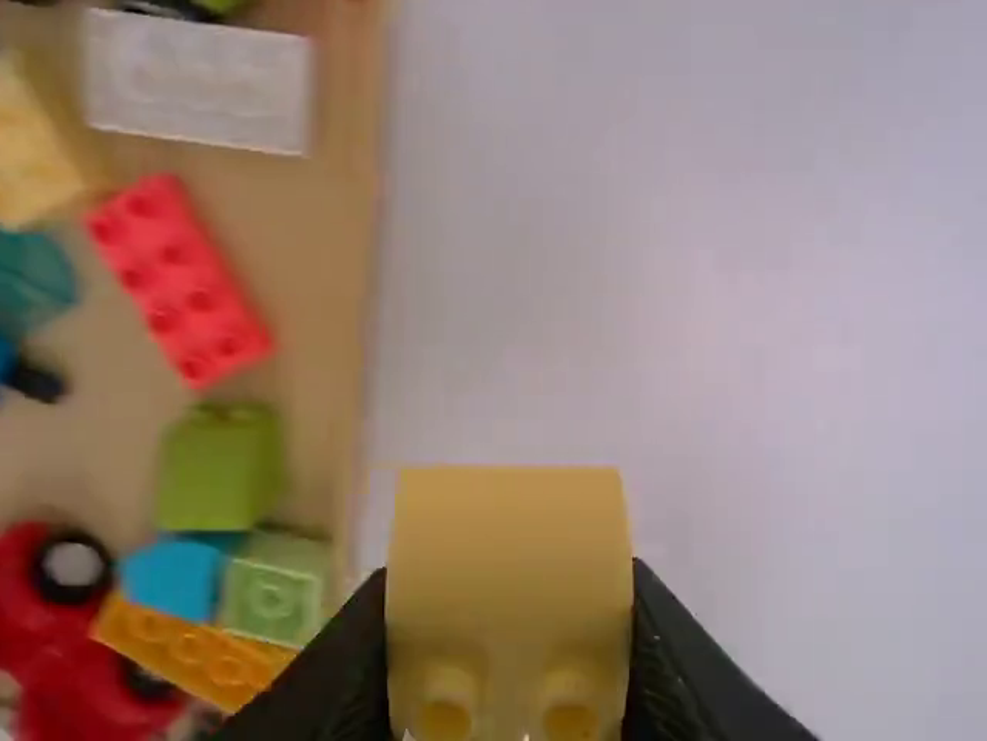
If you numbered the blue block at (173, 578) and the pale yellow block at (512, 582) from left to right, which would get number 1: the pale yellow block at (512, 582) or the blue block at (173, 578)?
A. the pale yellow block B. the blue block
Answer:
B.
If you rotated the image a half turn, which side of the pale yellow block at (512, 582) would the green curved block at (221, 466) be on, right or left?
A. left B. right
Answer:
B.
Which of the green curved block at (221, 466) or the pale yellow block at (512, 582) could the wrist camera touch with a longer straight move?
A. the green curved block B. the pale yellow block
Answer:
A.
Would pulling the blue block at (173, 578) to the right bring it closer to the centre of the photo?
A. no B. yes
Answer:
B.
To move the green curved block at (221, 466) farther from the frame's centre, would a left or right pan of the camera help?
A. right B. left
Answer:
A.
